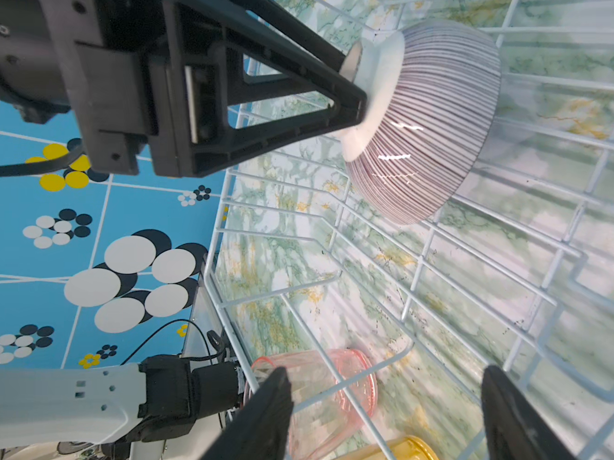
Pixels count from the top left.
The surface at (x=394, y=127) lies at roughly 133 millimeters from the camera.
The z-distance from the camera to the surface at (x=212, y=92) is 127 millimeters.
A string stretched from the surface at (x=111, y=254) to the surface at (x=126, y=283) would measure 68 millimeters.
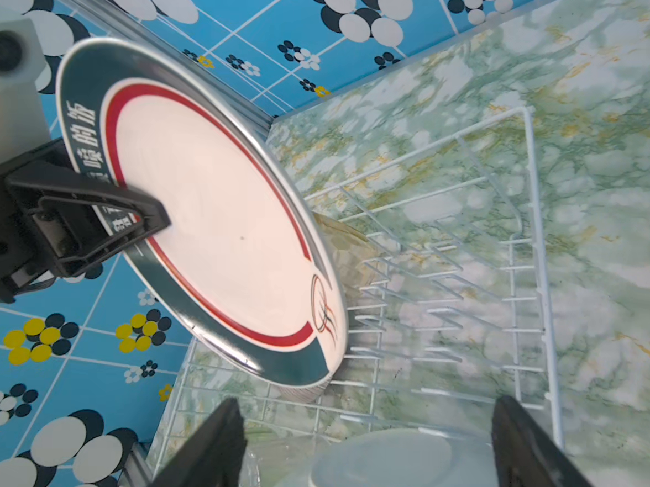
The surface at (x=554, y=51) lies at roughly 365 millimeters from the camera.
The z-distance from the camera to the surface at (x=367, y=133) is 585 millimeters.
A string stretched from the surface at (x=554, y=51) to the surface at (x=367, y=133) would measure 285 millimeters.
